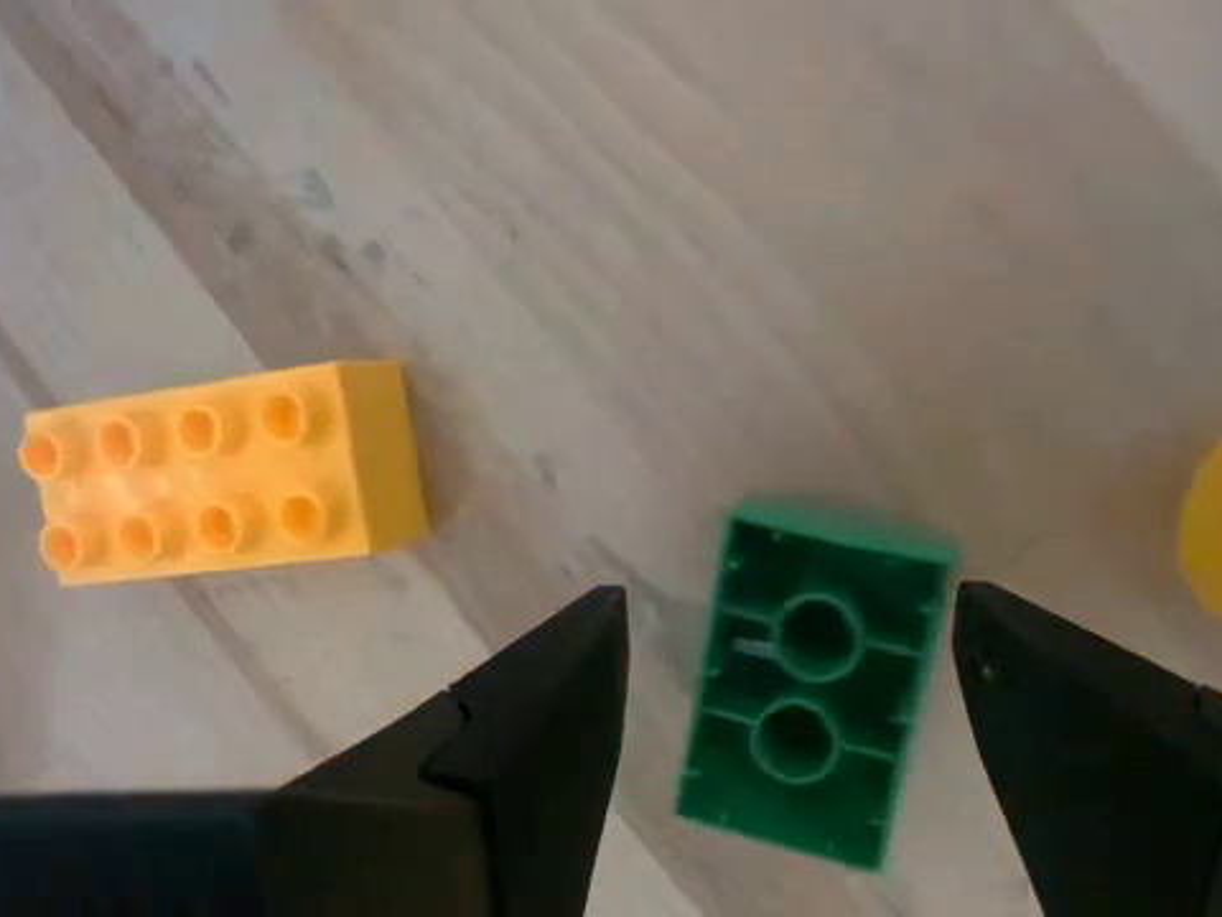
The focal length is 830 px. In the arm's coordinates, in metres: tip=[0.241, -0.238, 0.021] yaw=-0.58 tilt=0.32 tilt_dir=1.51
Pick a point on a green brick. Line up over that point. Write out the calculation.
Green brick: pixel (810, 686)
Spot straight below the gripper: (787, 603)
Gap right in the picture ≈ 0.003 m
Gap up in the picture ≈ -0.011 m
Picture right, in the arm's axes = (cos(yaw), sin(yaw)) = (cos(-0.58), sin(-0.58)) = (0.836, -0.548)
Picture up, in the arm's axes = (-sin(yaw), cos(yaw)) = (0.548, 0.836)
Move = gap right × picture right + gap up × picture up = 0.003 × (0.836, -0.548) + (-0.011) × (0.548, 0.836) = (-0.004, -0.011) m
Target = tip + move = (0.241, -0.238) + (-0.004, -0.011) = (0.237, -0.249) m
Length of the move = √((-0.004)² + (-0.011)²) = 0.012 m
Lined up to begin with (within 0.02 m)? 0.012 < 0.02, so yes
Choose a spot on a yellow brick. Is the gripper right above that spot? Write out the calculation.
Yellow brick: pixel (225, 469)
Spot straight below the gripper: (787, 603)
Gap right in the picture ≈ -0.090 m
Gap up in the picture ≈ 0.017 m
Picture right, in the arm's axes = (cos(yaw), sin(yaw)) = (cos(-0.58), sin(-0.58)) = (0.836, -0.548)
Picture up, in the arm's axes = (-sin(yaw), cos(yaw)) = (0.548, 0.836)
Move = gap right × picture right + gap up × picture up = -0.090 × (0.836, -0.548) + 0.017 × (0.548, 0.836) = (-0.066, 0.064) m
Target = tip + move = (0.241, -0.238) + (-0.066, 0.064) = (0.175, -0.174) m
Length of the move = √((-0.066)² + 0.064²) = 0.092 m
Lined up (within 0.02 m)? 0.092 ≥ 0.02, so no
